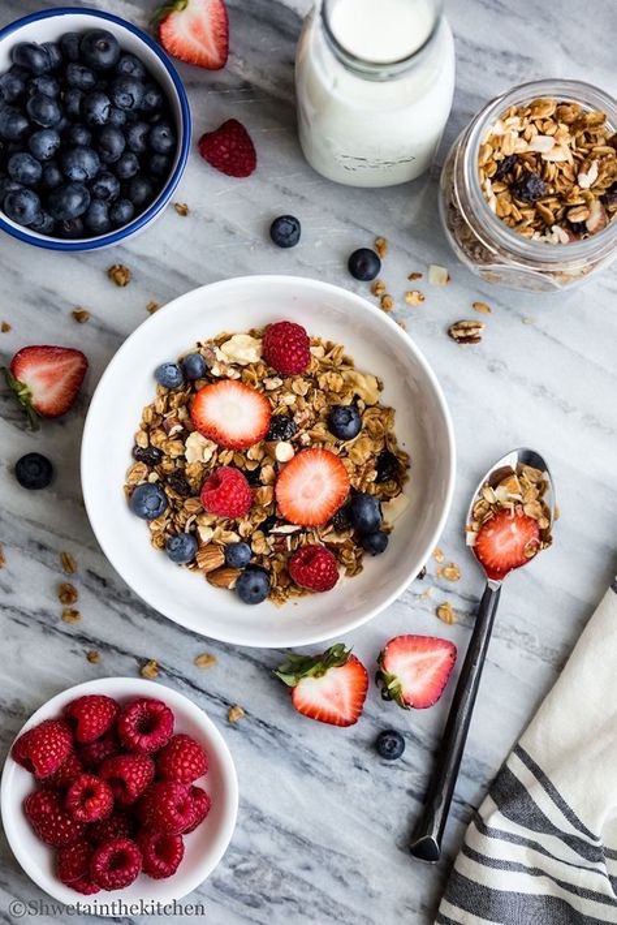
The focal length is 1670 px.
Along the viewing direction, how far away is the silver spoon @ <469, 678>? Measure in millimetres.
722
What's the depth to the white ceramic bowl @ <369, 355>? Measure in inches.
28.5
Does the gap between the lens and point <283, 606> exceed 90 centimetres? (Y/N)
N
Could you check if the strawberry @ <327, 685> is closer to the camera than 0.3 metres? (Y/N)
N
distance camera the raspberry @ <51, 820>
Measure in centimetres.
69.1
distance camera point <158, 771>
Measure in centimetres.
70.8
